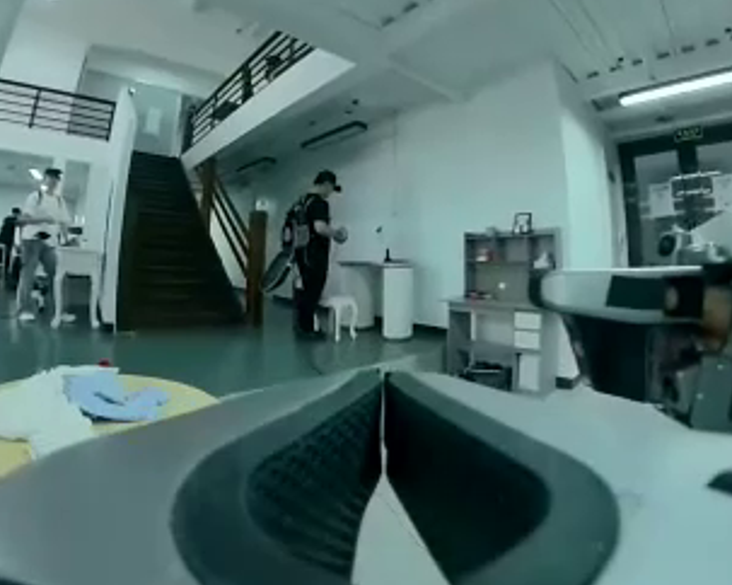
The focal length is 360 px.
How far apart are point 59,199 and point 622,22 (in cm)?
555.5

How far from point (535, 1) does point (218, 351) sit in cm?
371.7

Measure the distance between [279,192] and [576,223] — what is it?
437.1 cm

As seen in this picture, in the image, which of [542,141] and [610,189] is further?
[610,189]

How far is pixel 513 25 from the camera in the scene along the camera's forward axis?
2187 mm

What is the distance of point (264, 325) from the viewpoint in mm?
4088

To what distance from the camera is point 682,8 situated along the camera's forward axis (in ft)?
5.348

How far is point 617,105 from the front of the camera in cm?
350.9

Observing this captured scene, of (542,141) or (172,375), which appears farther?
(542,141)

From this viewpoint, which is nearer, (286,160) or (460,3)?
(460,3)

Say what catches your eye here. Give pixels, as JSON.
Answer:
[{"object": "stairs", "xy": [179, 247]}]

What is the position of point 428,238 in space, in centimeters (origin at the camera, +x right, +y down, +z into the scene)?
(65.2, -54.9, 373.4)

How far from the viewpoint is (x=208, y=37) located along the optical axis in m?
6.293

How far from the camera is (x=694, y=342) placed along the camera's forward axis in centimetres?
19.5

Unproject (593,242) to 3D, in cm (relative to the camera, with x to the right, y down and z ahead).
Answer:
(219.5, -38.1, 318.9)

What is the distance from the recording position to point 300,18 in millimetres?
1936

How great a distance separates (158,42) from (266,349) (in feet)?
22.934

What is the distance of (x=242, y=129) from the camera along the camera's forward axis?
406.4cm
